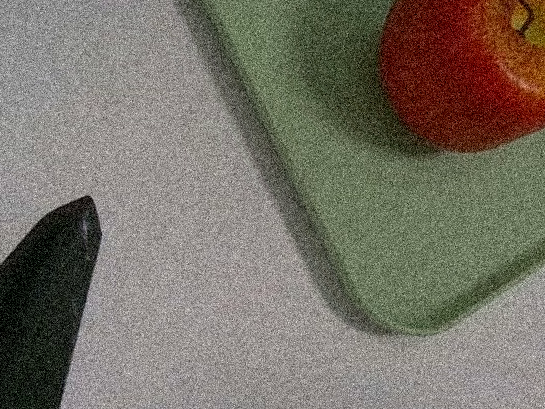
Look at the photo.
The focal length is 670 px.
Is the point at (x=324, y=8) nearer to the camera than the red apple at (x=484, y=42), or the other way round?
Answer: The red apple at (x=484, y=42).
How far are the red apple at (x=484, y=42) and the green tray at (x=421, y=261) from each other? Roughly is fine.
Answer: 10 cm.
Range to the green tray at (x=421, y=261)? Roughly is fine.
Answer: 28 cm.
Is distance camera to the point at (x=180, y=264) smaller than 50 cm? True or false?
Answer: True.
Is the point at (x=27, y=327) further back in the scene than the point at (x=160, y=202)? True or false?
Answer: False.
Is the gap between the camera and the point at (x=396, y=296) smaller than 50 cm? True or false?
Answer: True.
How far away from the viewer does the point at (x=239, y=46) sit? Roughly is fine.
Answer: 28 cm.
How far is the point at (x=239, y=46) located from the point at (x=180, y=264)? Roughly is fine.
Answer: 9 cm.
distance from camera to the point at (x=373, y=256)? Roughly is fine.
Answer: 28 cm.
